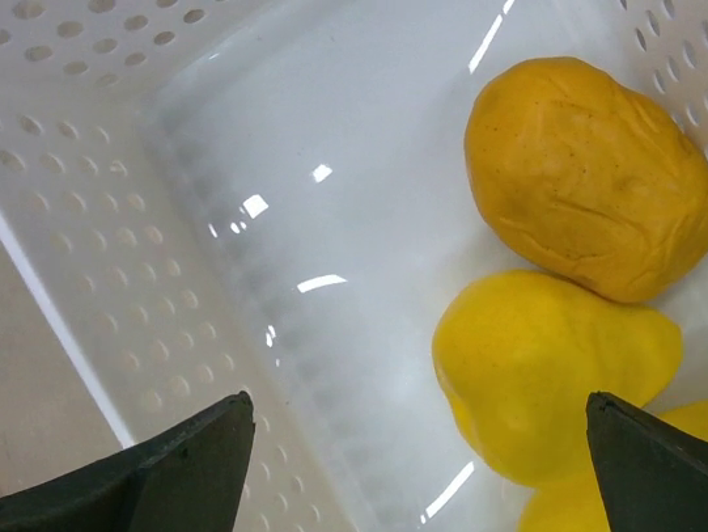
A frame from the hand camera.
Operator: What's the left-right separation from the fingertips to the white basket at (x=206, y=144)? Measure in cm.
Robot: 9.1 left
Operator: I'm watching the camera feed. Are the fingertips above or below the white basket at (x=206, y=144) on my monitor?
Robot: below
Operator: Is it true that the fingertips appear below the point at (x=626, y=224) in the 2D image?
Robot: yes
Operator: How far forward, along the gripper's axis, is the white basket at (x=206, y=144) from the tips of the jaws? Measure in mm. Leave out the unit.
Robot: 137
